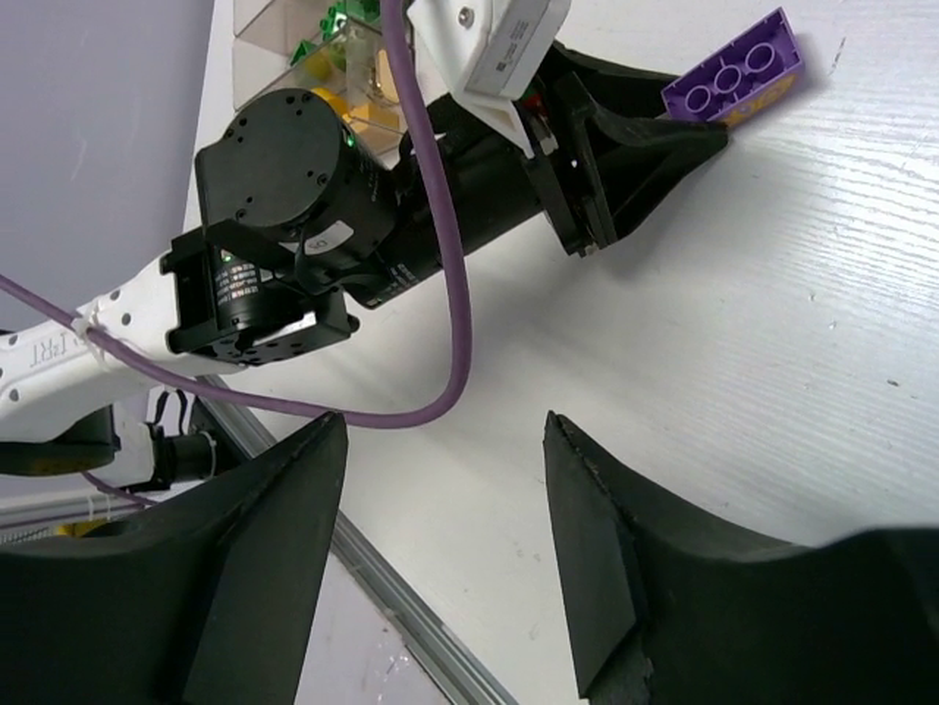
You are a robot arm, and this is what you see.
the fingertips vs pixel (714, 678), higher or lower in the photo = higher
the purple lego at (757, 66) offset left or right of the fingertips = right by 14.4 cm
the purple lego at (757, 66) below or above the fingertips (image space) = above
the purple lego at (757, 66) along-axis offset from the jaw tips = 20.3 cm
